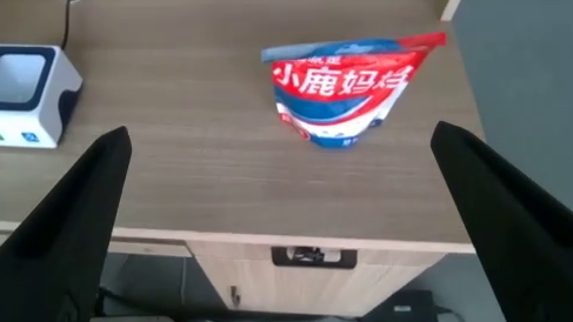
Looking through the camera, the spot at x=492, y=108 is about 139 centimetres away.
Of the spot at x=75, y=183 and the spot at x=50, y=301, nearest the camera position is the spot at x=50, y=301.
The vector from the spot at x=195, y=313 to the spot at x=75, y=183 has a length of 97 centimetres.
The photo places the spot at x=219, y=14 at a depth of 54 centimetres.
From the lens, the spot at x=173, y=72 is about 48 centimetres away.
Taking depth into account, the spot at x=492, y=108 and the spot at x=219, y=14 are 116 centimetres apart.
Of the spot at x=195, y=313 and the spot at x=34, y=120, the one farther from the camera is the spot at x=195, y=313.
